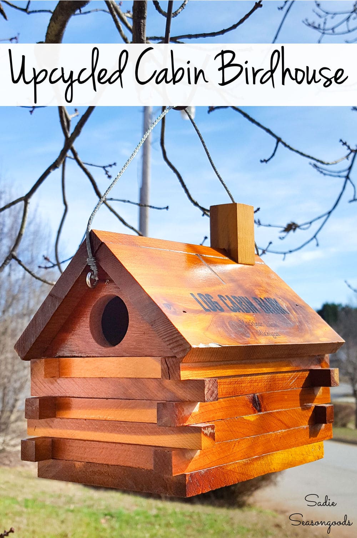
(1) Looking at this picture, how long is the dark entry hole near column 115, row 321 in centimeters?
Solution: About 3.8 cm, I think.
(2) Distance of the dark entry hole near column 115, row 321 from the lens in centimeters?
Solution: About 63.4 cm.
